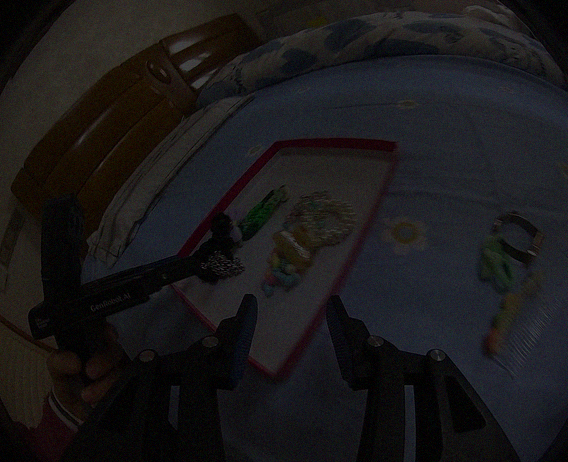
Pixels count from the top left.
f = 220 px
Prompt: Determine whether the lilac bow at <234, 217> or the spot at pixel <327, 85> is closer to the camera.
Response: the lilac bow at <234, 217>

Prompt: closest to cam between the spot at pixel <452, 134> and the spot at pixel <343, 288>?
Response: the spot at pixel <343, 288>

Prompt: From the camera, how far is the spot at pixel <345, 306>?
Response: 6.9 inches

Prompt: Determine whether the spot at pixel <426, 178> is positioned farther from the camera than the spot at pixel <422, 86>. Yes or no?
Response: no

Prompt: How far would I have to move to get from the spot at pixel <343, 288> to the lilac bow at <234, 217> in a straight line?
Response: 6.3 inches

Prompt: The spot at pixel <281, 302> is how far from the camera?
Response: 7.8 inches

